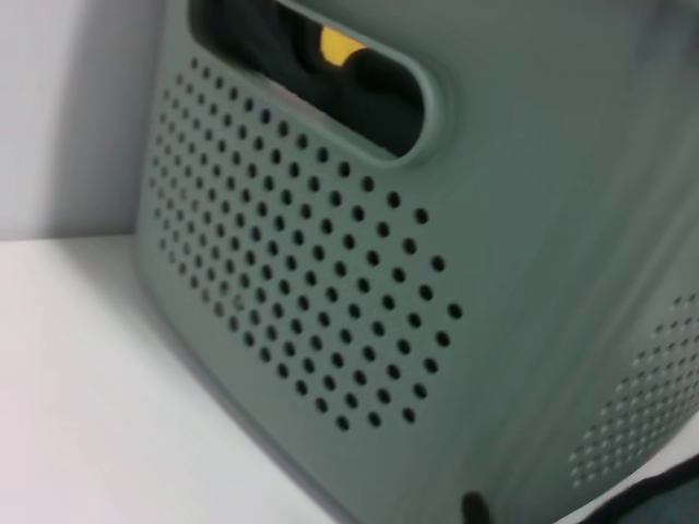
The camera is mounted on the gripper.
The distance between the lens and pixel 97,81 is 29 cm.
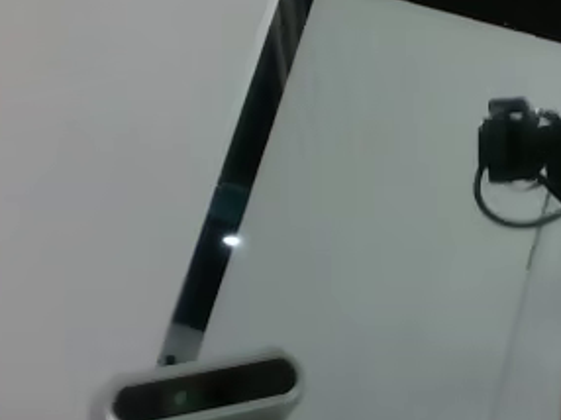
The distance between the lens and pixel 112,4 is 103 cm.
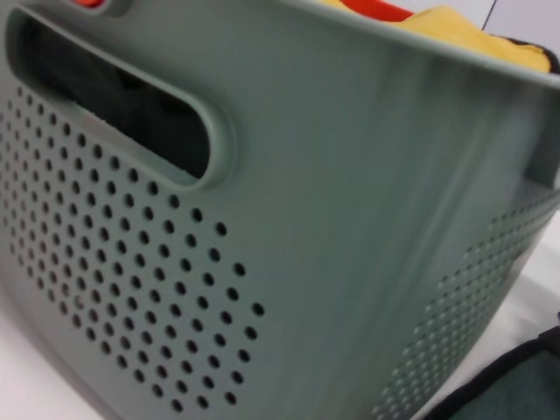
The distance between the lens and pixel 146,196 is 18 cm.
